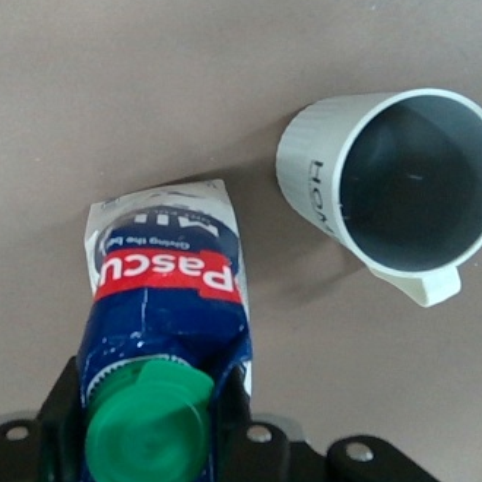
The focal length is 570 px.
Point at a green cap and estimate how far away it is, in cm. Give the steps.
Location: (145, 431)
Opposite edges: (86, 426), (208, 436)
Size in pixels = sqrt((208 - 86)^2 + (436 - 426)^2) = 122 px
Actual size ≈ 2.8 cm
Distance = focal length * actual size / size in pixels = 570 * 2.8 / 122 = 13.1 cm
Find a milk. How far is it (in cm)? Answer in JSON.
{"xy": [161, 265], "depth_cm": 16.4}
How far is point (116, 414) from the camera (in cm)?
12.6
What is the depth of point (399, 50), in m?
0.33
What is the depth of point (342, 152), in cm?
24.1
